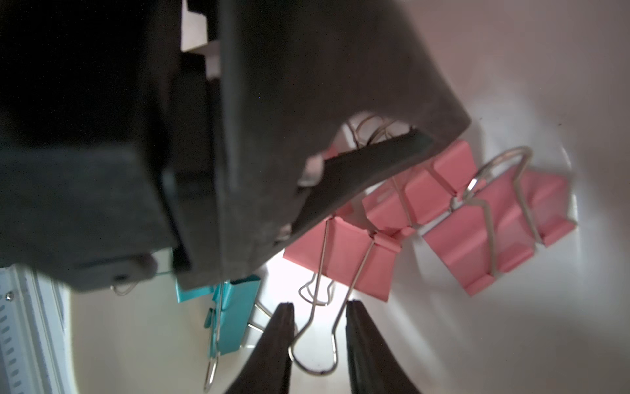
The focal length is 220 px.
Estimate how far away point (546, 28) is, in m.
0.103
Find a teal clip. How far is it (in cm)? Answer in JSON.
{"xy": [239, 292], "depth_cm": 13.0}
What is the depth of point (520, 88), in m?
0.106
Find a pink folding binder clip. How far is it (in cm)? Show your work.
Pixel: (486, 237)
Edge pixels: (472, 180), (532, 255)
Span in the image = √((532 - 472)² + (255 - 180)²) = 96 px
Real span ≈ 4.0 cm
Distance = focal length × real span / span in the image = 220 × 4.0 / 96 = 9.2 cm
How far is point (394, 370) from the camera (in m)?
0.062
